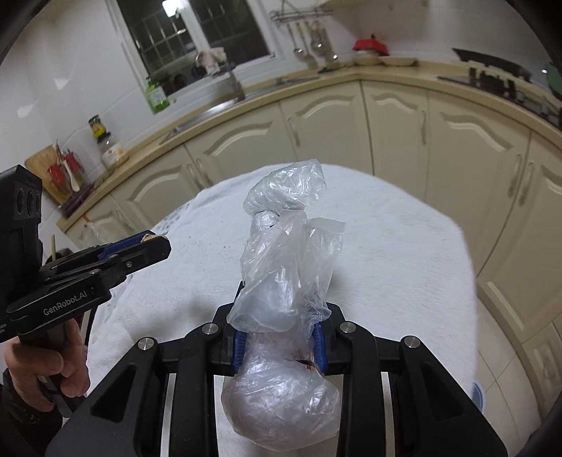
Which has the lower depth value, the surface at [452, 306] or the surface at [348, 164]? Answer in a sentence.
The surface at [452, 306] is closer.

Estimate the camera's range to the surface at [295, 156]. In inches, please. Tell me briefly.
Around 36.2 in.

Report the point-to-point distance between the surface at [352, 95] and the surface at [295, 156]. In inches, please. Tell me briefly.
Approximately 15.9 in.

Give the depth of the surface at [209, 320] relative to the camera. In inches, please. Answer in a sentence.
It's roughly 8.0 in from the lens.

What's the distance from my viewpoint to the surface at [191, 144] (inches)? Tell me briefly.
29.9 in from the camera.

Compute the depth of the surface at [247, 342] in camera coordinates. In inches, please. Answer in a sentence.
That's 3.5 in.

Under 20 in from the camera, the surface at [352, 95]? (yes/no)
no

